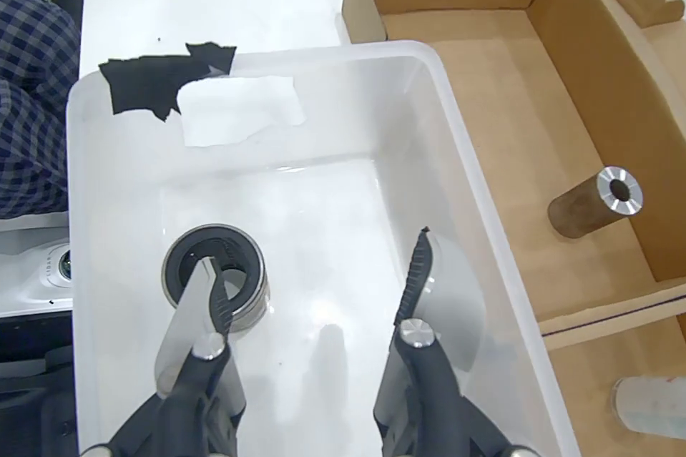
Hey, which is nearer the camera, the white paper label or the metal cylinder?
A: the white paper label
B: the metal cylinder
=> B
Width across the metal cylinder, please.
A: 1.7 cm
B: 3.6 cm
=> B
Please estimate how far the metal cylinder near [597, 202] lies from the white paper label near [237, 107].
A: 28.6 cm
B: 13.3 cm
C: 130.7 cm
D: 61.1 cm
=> A
